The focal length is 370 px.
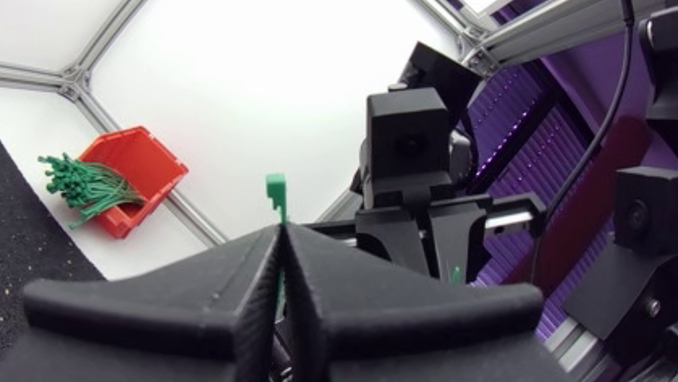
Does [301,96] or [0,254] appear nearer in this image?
[0,254]

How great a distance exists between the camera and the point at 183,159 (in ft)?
2.639

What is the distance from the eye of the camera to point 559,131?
2.506 metres

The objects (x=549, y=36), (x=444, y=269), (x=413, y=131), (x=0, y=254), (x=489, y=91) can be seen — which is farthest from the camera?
(x=489, y=91)

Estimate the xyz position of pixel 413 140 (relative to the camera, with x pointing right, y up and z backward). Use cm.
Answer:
(4.1, 2.7, -19.6)

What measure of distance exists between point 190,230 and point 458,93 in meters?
0.708

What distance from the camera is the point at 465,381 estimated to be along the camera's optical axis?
0.038 meters

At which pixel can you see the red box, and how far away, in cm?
(149, 169), 67.6 cm

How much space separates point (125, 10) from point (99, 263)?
24.44 inches

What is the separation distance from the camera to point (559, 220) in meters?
2.183

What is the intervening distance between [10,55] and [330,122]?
2.421ft

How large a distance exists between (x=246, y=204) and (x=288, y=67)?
1.083 feet

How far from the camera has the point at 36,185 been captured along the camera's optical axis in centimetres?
43.7

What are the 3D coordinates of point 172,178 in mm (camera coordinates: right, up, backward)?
(-336, 18, -690)

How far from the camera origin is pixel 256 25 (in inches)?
29.72

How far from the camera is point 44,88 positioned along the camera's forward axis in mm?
631

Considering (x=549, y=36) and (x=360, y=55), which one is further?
(x=360, y=55)

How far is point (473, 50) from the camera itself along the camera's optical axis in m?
0.735
